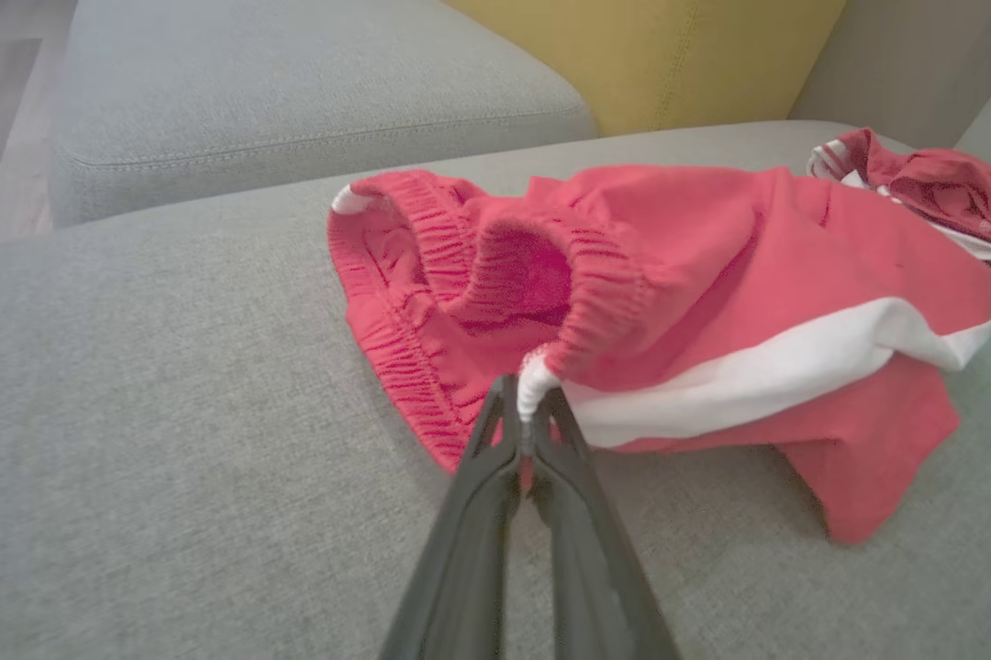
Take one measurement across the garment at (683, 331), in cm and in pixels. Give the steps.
Physical size ≈ 22.3 cm
Opposite edges: (336, 269), (942, 378)
Size in pixels = sqrt((942 - 336)^2 + (378 - 269)^2) = 616 px
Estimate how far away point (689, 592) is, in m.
0.126
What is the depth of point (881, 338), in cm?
12.7
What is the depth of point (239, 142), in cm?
36.1
